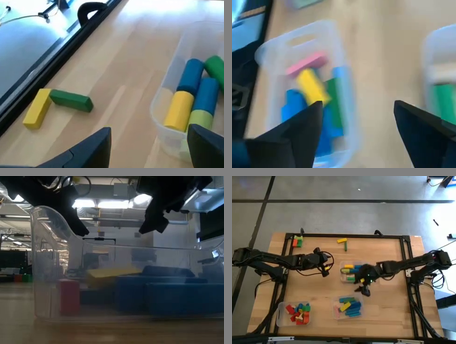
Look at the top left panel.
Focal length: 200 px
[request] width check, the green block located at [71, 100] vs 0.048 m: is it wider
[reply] no
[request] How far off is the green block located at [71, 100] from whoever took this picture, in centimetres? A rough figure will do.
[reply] 33 cm
